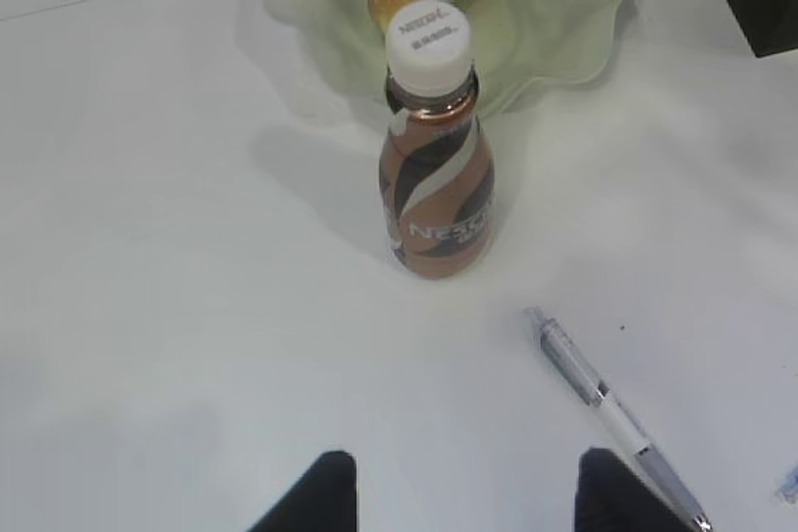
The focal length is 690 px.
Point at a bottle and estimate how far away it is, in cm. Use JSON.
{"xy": [435, 159], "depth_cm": 29.6}
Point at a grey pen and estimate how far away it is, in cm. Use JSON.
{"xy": [558, 347], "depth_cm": 37.5}
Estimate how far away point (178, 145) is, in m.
0.430
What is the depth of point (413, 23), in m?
0.252
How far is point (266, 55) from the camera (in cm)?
45.4
